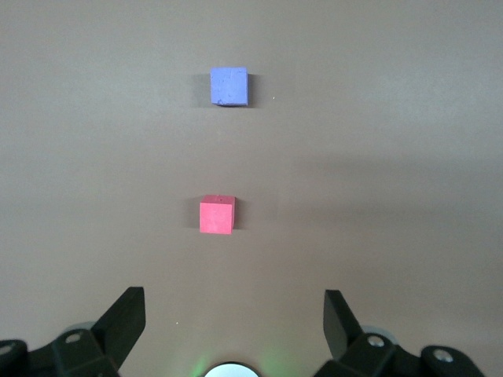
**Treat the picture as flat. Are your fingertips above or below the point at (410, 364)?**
above

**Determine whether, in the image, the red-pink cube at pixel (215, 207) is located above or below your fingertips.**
above

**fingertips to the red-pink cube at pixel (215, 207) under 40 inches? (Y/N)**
Y

